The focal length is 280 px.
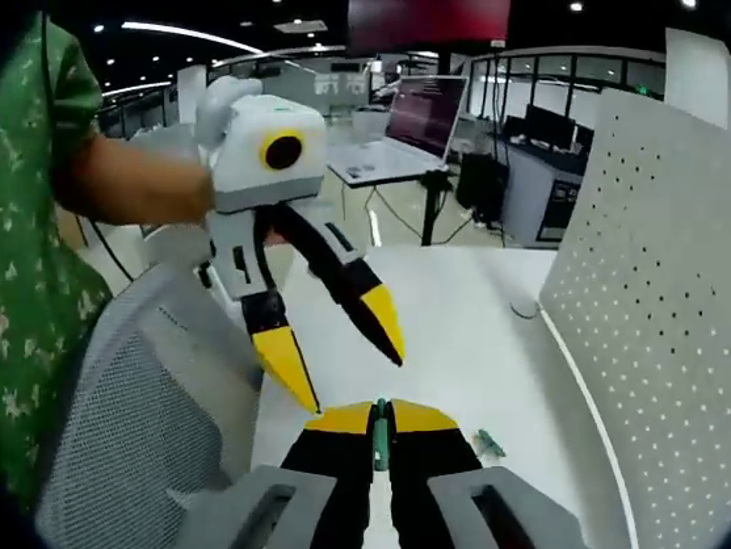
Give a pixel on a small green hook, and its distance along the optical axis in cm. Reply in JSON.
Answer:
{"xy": [488, 443], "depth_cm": 23.7}

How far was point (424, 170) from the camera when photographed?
613 millimetres

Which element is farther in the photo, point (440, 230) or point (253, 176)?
point (440, 230)

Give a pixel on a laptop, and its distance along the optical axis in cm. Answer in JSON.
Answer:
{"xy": [416, 118], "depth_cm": 69.1}

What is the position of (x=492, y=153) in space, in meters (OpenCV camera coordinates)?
(1.225, -1.187, 2.306)

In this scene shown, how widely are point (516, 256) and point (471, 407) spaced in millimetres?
377

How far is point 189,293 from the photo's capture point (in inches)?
9.81

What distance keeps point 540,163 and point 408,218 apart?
4.164 feet

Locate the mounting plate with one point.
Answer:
(672,342)

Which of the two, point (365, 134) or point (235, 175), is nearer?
point (235, 175)

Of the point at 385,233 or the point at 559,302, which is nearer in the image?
the point at 559,302

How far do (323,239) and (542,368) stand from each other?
0.340 meters

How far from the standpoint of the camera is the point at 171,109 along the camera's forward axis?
430.5 centimetres

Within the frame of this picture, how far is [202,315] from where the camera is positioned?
0.263m

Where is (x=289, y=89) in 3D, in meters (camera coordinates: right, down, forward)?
(-1.641, -3.816, 4.680)

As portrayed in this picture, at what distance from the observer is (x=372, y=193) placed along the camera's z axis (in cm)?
285.6

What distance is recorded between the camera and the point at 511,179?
210.0 cm

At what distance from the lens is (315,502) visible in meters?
0.046

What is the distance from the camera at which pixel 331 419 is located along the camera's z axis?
0.088 m

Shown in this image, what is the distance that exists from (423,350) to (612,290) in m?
0.263
